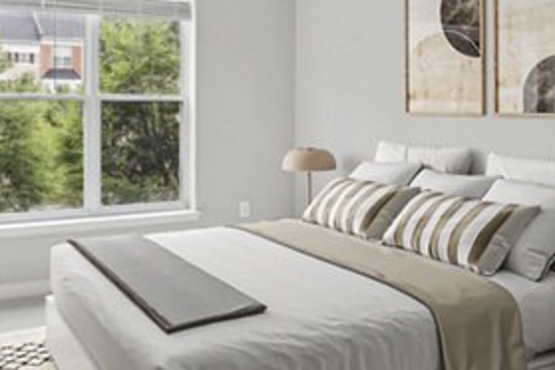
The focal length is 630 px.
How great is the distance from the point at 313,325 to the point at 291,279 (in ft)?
1.72

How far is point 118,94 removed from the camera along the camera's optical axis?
4.62 m

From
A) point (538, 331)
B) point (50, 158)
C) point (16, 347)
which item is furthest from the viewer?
point (50, 158)

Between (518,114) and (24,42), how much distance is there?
10.5 feet

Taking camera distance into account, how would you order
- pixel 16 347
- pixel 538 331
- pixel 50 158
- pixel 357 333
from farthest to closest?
pixel 50 158, pixel 16 347, pixel 538 331, pixel 357 333

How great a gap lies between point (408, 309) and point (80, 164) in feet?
9.54

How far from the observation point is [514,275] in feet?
9.46

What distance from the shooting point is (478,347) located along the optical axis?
2484mm

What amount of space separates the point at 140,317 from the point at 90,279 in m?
0.52

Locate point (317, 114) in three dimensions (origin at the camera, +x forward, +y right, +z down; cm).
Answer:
(507, 31, -57)

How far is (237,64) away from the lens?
5.02 meters

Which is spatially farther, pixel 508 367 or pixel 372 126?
pixel 372 126

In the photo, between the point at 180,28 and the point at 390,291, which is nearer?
the point at 390,291

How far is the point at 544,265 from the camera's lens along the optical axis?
9.33ft

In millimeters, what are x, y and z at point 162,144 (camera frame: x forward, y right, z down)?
(4874, -910, -323)

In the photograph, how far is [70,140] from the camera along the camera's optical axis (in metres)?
4.46

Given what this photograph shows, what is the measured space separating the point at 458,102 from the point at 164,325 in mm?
2450

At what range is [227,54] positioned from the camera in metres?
4.97

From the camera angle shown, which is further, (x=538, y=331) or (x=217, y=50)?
(x=217, y=50)

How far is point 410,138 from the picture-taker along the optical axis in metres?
4.23

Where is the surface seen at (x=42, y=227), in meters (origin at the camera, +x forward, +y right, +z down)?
(4.25, -1.62, 0.29)

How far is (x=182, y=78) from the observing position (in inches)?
193

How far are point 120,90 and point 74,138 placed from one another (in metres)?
0.50
